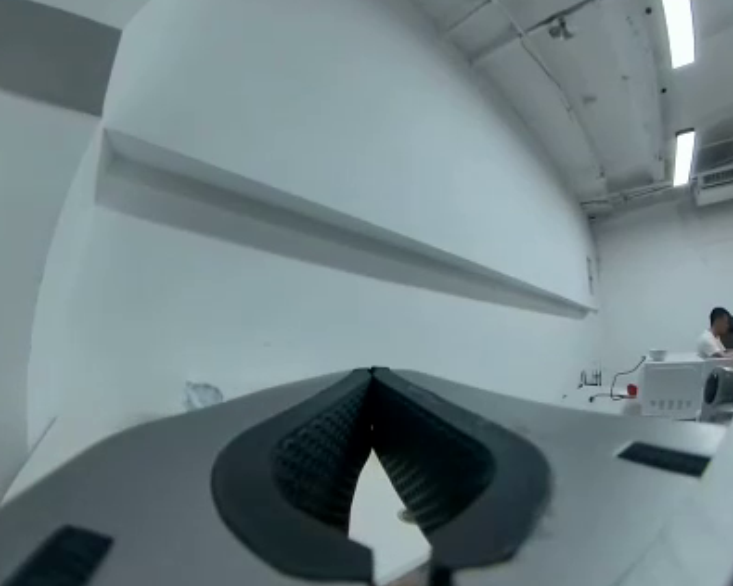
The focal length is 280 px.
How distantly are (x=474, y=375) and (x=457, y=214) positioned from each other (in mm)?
882

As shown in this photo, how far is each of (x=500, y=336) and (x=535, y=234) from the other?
0.78m

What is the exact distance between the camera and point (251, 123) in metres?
0.63

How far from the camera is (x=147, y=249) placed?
0.62m

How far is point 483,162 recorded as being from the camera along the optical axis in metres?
1.38

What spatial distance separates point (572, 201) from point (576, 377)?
2030 mm

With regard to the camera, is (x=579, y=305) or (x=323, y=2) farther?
(x=579, y=305)

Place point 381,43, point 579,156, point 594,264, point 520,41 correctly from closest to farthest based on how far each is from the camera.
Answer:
point 381,43, point 520,41, point 579,156, point 594,264

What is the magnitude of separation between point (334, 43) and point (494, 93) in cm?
144.3

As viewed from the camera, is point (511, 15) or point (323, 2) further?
point (511, 15)

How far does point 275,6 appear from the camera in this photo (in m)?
0.63

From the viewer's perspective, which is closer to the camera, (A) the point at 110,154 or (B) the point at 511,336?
(A) the point at 110,154

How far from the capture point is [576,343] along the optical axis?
2.79 meters

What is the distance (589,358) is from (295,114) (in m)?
4.28

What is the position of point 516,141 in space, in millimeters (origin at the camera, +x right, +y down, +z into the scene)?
(1151, -1097, 1750)

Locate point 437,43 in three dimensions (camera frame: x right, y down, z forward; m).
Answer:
(0.431, -1.442, 1.208)

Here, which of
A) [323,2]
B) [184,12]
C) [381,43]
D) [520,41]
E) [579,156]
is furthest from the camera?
[579,156]

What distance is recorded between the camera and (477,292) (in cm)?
152.8

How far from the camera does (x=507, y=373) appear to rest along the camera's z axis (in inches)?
68.15

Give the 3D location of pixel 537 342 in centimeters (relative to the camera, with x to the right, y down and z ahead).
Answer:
(133.6, 42.8, 204.8)

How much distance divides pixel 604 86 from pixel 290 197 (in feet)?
8.61

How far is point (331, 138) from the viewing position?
785 millimetres

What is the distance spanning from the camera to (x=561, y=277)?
2126mm
